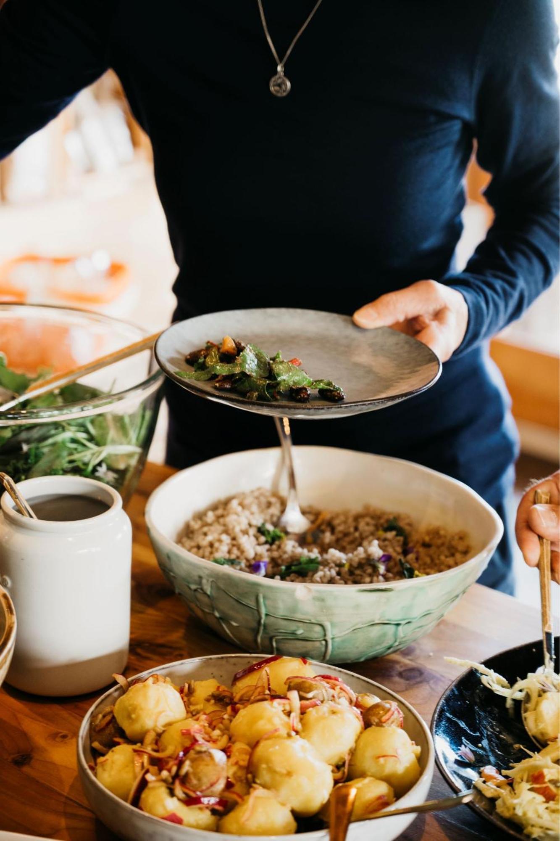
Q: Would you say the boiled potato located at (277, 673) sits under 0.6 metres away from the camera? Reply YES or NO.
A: NO
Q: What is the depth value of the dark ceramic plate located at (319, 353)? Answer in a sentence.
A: The scene depth at the dark ceramic plate located at (319, 353) is 1.25 metres.
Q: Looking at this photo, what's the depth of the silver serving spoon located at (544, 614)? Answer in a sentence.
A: The silver serving spoon located at (544, 614) lies at roughly 1.09 metres from the camera.
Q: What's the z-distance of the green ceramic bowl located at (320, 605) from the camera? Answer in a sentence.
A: Measured from the camera, the green ceramic bowl located at (320, 605) is 1.06 metres away.
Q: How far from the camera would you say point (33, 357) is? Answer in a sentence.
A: From where the picture was taken, point (33, 357) is about 1.42 metres away.
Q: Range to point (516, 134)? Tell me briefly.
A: By my estimate, point (516, 134) is 1.39 metres from the camera.
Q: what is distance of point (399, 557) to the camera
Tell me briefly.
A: Point (399, 557) appears at a camera distance of 1.21 metres.
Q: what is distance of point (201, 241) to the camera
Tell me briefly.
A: The camera sees point (201, 241) at a depth of 1.46 metres.
